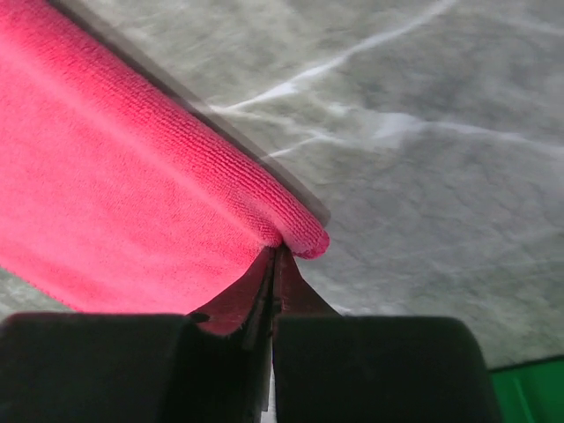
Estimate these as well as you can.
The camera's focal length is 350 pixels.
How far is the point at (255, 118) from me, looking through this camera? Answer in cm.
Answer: It's roughly 11.0 cm from the lens.
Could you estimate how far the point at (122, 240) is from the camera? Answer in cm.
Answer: Approximately 15.7 cm.
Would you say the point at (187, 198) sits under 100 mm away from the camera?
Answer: Nope
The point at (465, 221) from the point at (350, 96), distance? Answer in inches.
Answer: Straight line: 2.6 in.
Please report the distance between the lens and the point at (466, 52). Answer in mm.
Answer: Roughly 90 mm.
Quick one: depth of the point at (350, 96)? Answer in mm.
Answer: I'd estimate 102 mm.
